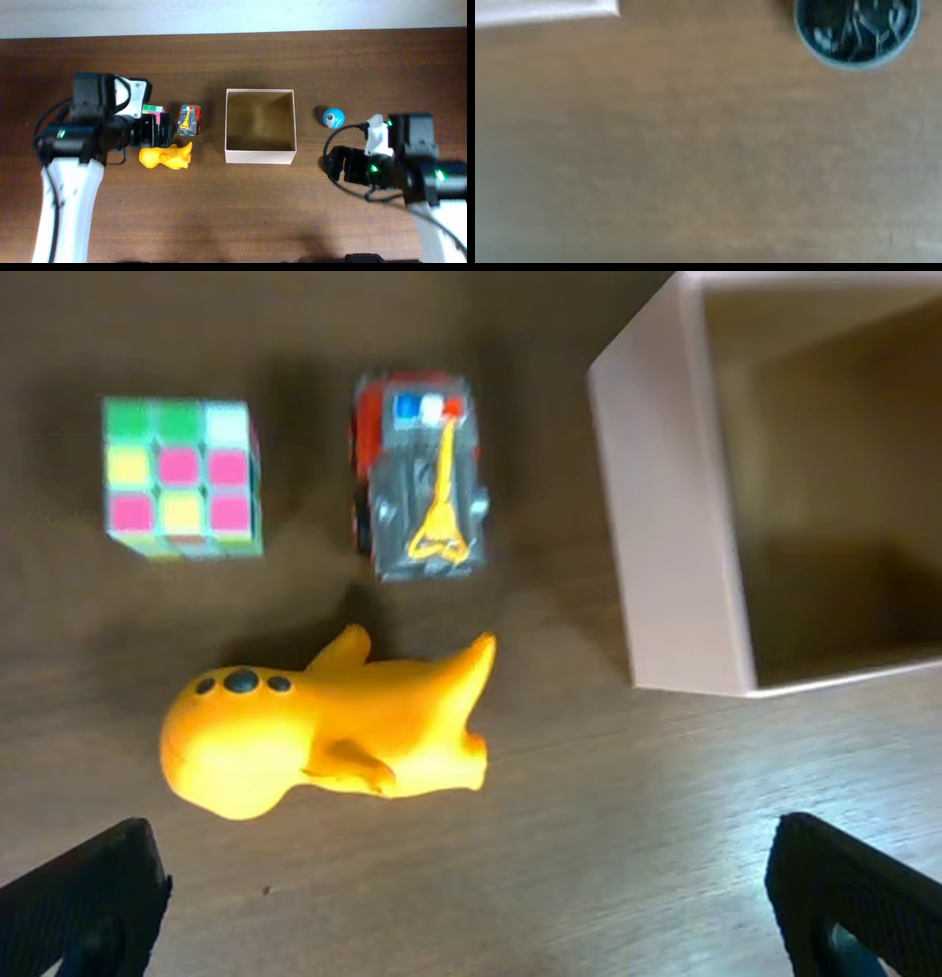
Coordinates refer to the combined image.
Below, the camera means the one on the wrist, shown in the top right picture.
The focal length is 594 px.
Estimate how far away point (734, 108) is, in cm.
30.3
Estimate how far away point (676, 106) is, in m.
0.311
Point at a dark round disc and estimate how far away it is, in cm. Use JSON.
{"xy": [857, 11], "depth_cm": 25.8}
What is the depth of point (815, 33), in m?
0.267
